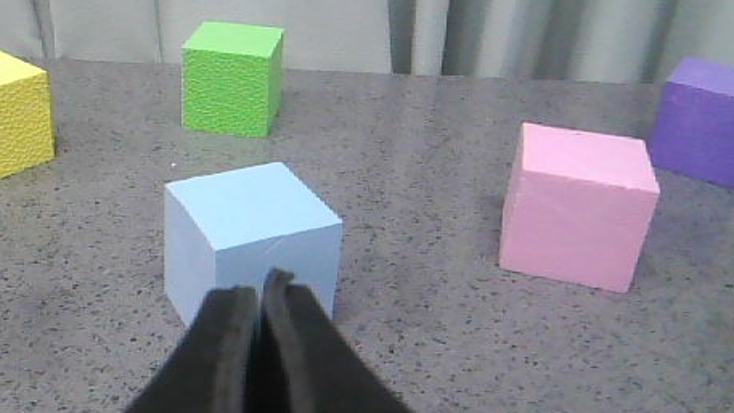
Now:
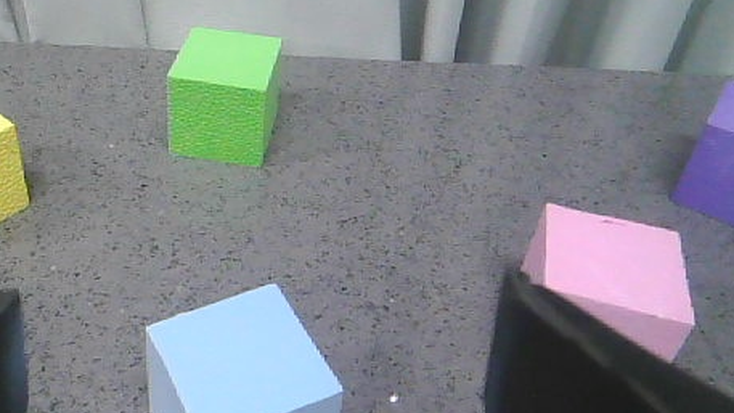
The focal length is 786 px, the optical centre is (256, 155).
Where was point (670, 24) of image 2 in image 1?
[634, 39]
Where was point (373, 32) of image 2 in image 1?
[366, 47]
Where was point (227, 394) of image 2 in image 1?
[238, 222]
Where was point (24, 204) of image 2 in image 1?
[50, 156]
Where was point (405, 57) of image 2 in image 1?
[396, 71]
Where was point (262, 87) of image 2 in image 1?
[266, 55]
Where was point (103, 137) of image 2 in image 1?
[121, 116]
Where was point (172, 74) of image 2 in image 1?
[187, 47]
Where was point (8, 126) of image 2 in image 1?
[41, 72]
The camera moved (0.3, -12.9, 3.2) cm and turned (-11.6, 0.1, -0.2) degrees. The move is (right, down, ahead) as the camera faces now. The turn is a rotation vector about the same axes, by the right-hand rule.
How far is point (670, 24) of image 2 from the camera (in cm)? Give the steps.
Same point in image 1: (634, 39)
Lens distortion: small
Corrected for the turn = (634, 39) rotated by (11.6, -0.1, 0.2) degrees = (653, -129)
Parallax in y = -129 - 24 = -153 px
Pixels from centre = -129 - 155 = -284 px
Depth = (focal length * move down - pixels from centre * move ahead) / parallax = (786 * (-12.9) - (-284) * 3.2) / (-153) = (-10139.4 - (-908.8)) / (-153) = -9230.6 / (-153) = 60.3 cm
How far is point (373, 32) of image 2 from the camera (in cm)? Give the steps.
Same point in image 1: (366, 47)
Lens distortion: small
Corrected for the turn = (366, 47) rotated by (11.6, -0.1, 0.2) degrees = (371, -122)
Parallax in y = -122 - 32 = -154 px
Pixels from centre = -122 - 155 = -277 px
Depth = (focal length * move down - pixels from centre * move ahead) / parallax = (786 * (-12.9) - (-277) * 3.2) / (-154) = (-10139.4 - (-886.4)) / (-154) = -9253 / (-154) = 60.1 cm
